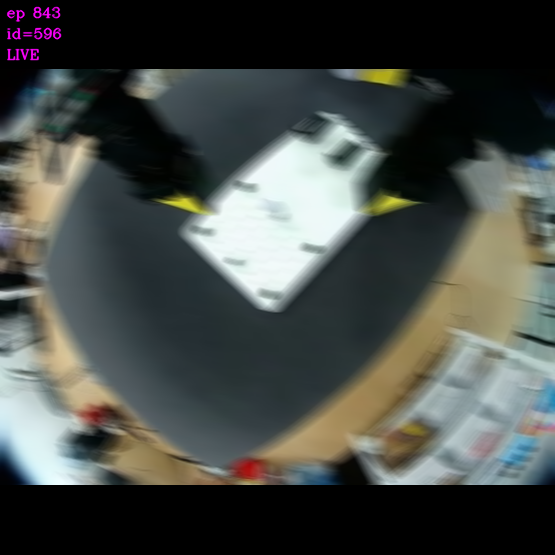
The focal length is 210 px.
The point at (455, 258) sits 42 in from the camera.
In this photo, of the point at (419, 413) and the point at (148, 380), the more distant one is the point at (419, 413).
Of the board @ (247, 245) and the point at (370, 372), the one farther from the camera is the point at (370, 372).
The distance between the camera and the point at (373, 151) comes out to 10 in.
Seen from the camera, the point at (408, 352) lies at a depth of 43 in.
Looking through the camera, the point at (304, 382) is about 11 in away.
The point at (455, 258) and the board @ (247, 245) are 62 in apart.
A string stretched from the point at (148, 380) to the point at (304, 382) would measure 10 in.
